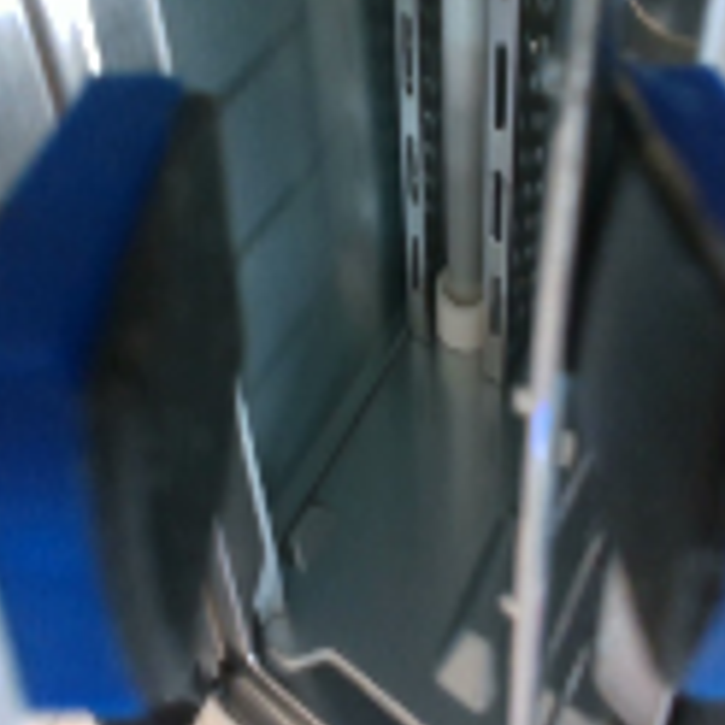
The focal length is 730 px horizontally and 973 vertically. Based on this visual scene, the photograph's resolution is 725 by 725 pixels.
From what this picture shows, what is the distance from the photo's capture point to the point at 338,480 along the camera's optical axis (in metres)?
0.19

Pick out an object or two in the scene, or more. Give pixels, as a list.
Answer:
- thin silvery bar (539, 344)

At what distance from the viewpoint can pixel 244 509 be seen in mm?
148

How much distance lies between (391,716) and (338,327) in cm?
7.2

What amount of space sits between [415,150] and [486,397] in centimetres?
5.3

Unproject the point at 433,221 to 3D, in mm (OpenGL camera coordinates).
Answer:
(19, 29, -197)

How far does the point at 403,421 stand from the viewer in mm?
195

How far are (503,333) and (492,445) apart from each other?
0.073 feet

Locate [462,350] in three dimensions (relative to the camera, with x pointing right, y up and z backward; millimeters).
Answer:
(28, 2, -205)

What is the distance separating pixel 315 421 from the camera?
187 millimetres

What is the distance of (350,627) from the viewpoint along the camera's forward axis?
6.58 inches

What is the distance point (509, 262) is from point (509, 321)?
1.4cm

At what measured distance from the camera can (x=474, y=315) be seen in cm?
19.8

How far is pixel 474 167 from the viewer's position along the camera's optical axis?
180 millimetres

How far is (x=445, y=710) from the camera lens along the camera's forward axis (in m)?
0.16
